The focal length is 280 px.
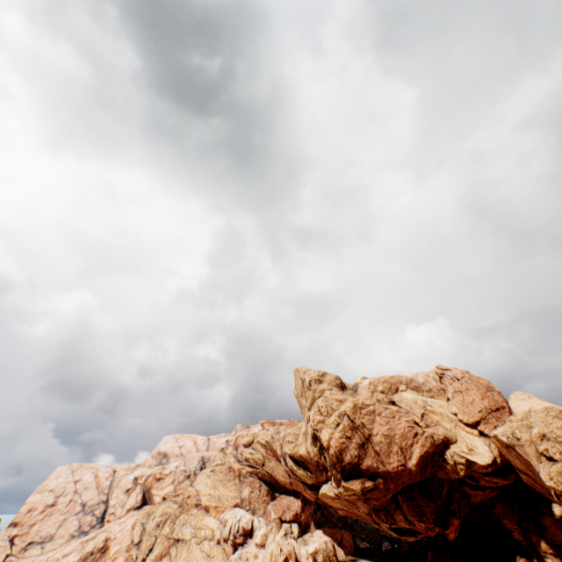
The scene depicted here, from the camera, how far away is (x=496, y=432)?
48.0 m

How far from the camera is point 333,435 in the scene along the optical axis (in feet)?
173

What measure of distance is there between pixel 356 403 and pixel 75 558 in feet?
301

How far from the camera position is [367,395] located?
62094 mm

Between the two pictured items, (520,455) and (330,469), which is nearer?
(520,455)

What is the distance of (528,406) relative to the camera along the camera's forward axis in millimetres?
65688

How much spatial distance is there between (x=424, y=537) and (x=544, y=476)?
5386cm

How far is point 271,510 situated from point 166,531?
1216 inches

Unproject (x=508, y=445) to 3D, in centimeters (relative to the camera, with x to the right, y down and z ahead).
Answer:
(3677, 2657, 4534)

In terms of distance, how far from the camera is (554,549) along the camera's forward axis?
4909 cm

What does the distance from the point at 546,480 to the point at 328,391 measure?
3513cm

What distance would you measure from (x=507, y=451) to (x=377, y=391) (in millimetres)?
24306

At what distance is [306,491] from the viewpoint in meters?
74.8

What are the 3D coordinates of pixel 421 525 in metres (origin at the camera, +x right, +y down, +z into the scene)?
(25.00, 43.65, 50.16)

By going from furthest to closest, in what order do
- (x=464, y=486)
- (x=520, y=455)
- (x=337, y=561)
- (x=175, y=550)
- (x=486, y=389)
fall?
(x=175, y=550) > (x=337, y=561) > (x=486, y=389) > (x=464, y=486) > (x=520, y=455)

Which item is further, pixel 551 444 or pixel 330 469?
pixel 330 469

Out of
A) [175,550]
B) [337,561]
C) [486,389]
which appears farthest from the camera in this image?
[175,550]

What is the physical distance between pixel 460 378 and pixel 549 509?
25.1 m

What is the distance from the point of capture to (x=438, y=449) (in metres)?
50.5

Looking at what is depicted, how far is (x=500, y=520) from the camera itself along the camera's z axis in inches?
2199

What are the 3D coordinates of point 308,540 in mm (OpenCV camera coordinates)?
(6811, 63890, 69188)

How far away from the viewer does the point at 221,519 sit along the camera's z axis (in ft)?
261

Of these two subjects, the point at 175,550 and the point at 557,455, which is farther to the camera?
the point at 175,550
